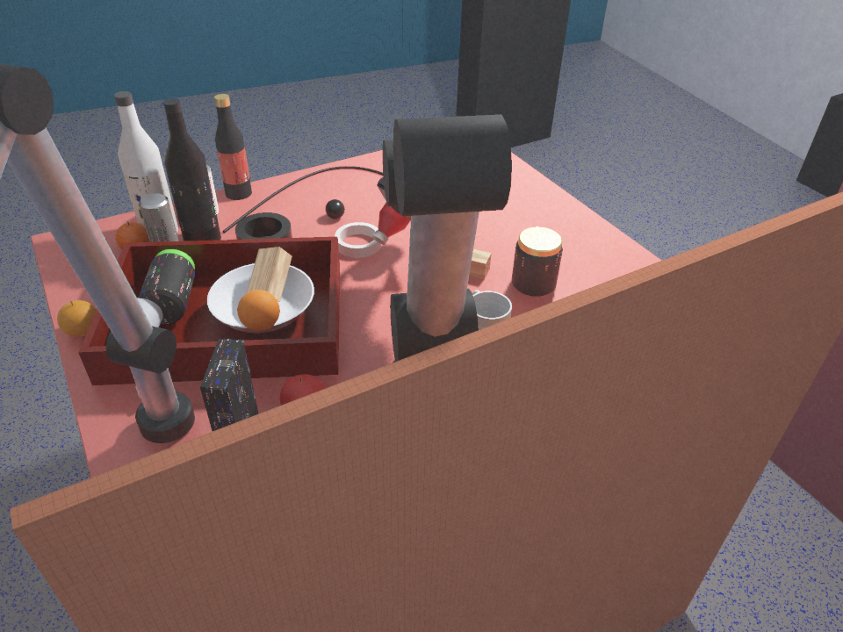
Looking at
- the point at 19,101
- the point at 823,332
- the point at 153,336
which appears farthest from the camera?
the point at 823,332

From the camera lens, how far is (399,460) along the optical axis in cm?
70.3

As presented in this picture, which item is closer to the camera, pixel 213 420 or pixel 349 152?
pixel 213 420

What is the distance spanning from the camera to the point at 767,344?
1.010 metres

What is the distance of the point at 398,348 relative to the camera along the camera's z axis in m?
0.989

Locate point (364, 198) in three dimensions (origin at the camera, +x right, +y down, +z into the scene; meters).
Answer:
(-0.130, -0.269, 1.586)

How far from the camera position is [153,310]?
3.898 feet

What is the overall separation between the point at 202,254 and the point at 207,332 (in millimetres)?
180

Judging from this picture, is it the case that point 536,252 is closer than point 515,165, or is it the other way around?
point 536,252

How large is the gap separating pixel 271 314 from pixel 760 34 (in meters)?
3.609

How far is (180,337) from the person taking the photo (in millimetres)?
1216

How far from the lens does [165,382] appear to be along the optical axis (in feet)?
3.267

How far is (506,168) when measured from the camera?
746mm

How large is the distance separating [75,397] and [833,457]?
1.900m

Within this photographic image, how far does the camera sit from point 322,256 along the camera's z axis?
134.9 centimetres

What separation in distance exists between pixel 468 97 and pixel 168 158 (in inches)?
93.39

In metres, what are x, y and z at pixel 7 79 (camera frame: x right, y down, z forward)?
(-0.374, -0.214, 0.625)
